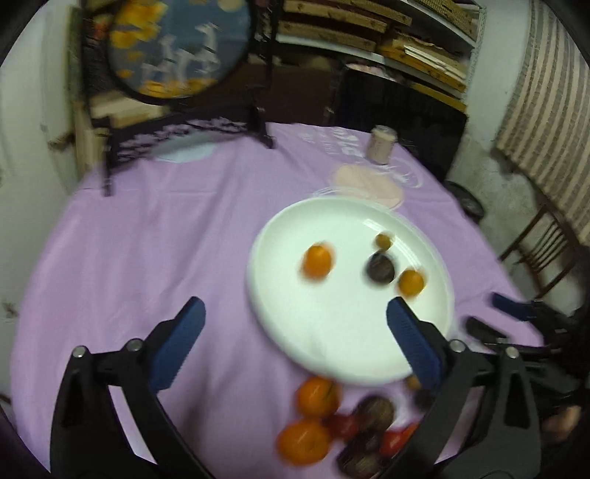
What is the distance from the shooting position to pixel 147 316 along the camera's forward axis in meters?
0.192

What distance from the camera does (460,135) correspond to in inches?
45.43

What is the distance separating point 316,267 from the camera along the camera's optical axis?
242 mm

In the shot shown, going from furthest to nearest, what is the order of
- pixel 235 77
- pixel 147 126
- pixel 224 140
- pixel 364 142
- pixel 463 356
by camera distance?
pixel 235 77 > pixel 364 142 > pixel 224 140 > pixel 147 126 > pixel 463 356

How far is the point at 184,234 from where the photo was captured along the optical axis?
0.918ft

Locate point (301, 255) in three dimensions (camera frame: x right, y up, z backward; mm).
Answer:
(8, -26, -281)

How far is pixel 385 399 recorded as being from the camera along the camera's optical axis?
0.155 m

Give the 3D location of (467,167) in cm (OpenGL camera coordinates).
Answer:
(126.5, 49.4, -125.4)

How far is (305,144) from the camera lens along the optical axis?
0.529 m

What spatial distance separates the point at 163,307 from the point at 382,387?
246 millimetres

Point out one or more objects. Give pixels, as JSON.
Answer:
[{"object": "wooden chair", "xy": [542, 254]}]

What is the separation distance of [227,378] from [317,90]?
48.13 inches

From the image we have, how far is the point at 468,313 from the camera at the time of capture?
0.822ft

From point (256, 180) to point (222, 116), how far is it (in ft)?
0.658

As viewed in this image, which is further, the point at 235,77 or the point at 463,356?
the point at 235,77

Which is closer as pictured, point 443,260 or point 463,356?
point 463,356

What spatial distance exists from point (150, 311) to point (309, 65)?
126.8 centimetres

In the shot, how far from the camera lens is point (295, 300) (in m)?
0.238
